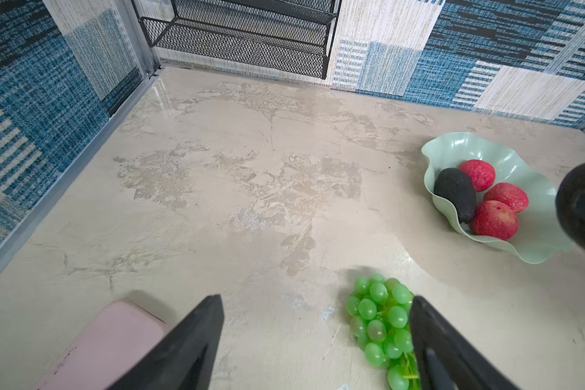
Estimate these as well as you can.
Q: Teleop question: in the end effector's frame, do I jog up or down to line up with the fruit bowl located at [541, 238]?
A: down
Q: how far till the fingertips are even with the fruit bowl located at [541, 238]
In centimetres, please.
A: 20.7 cm
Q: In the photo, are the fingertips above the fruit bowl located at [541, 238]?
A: no
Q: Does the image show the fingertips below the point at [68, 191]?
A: yes
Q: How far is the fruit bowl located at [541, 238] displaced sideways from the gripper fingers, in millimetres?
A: 349 mm to the right
